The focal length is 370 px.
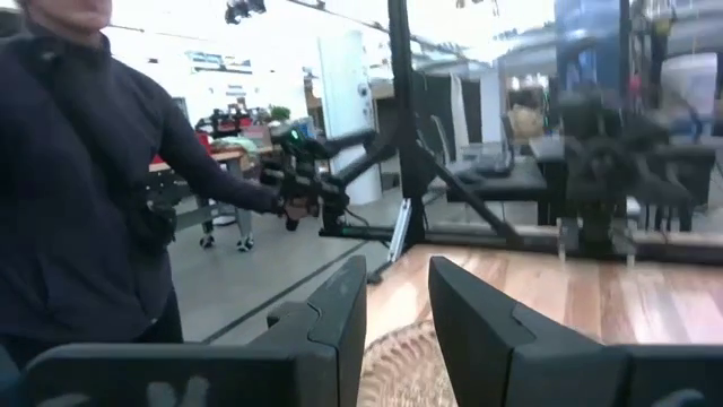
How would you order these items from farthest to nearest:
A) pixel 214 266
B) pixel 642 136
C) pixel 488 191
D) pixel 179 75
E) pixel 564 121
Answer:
pixel 179 75, pixel 214 266, pixel 488 191, pixel 564 121, pixel 642 136

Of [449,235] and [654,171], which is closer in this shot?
[654,171]

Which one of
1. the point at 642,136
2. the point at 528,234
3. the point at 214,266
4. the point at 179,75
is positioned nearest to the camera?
the point at 642,136

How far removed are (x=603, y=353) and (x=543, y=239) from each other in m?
0.790

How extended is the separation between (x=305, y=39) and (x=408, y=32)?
4.512 meters

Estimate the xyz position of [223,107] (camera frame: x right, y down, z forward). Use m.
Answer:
(-1.849, -1.294, 4.863)

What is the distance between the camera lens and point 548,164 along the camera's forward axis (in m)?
1.124

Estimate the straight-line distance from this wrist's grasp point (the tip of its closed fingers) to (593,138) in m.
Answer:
0.566

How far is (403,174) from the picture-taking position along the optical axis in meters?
0.824

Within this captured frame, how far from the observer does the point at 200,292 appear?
2.793 metres

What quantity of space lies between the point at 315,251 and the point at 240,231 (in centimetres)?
92.9

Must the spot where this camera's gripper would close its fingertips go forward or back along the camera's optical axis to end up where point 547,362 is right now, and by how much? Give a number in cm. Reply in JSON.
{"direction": "back", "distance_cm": 5.9}

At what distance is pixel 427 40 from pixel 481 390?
4588mm

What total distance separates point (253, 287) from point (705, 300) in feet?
8.788

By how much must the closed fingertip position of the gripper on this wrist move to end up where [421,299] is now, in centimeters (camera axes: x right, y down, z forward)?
(8.7, 13.5, 49.5)

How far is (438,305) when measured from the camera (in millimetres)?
94

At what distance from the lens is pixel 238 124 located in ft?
15.054

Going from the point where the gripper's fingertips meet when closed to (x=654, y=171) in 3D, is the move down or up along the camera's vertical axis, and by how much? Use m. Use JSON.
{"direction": "up", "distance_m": 0.067}

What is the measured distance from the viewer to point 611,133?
0.537 meters

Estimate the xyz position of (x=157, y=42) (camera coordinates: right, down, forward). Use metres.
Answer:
(-2.548, -2.028, 4.533)

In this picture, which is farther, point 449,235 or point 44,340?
point 449,235

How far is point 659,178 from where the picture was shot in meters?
0.505

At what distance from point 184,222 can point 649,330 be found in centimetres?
379.2

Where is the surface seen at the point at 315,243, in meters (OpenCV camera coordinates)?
(-0.473, 0.384, 3.728)

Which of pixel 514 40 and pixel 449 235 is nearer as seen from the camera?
pixel 449 235

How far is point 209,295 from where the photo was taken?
2731 millimetres

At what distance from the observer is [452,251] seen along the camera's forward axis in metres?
0.792
